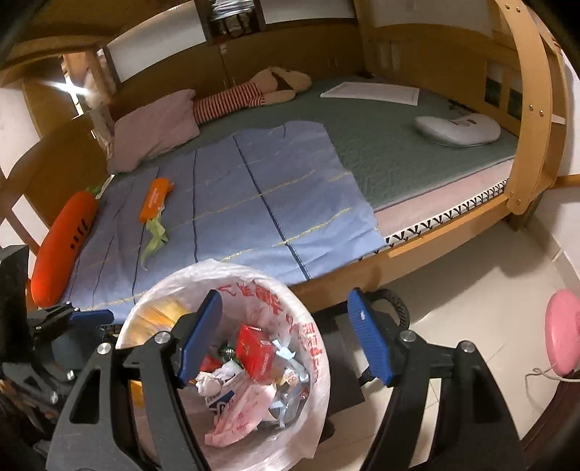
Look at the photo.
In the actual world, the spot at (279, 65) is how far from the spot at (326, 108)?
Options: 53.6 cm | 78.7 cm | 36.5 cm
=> 78.7 cm
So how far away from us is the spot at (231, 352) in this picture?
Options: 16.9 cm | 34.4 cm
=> 34.4 cm
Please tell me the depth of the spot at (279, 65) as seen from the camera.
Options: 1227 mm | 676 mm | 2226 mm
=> 1227 mm
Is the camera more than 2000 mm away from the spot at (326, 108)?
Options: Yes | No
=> No
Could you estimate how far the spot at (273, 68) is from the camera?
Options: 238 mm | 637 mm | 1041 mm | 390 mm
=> 1041 mm
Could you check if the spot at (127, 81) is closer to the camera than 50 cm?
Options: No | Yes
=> No
